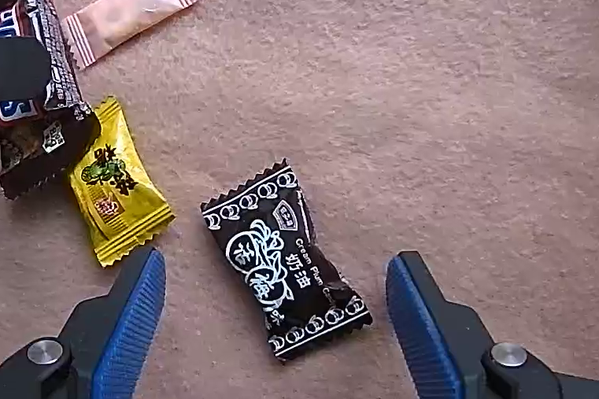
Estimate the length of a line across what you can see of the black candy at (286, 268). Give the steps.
Actual size ~ 5.0 cm
Opposite edges: (241, 184), (324, 339)
Size in the image = sqrt((324 - 241)**2 + (339 - 184)**2) = 176 px
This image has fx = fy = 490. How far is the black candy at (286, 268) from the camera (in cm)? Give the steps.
Depth = focal length * actual size / size in the image = 490 * 5.0 / 176 = 13.9 cm
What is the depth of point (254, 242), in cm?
13.0
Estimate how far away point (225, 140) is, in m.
0.147
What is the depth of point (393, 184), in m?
0.135
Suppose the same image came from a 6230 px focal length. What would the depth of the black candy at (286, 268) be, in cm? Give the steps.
Depth = focal length * actual size / size in the image = 6230 * 5.0 / 176 = 177.0 cm
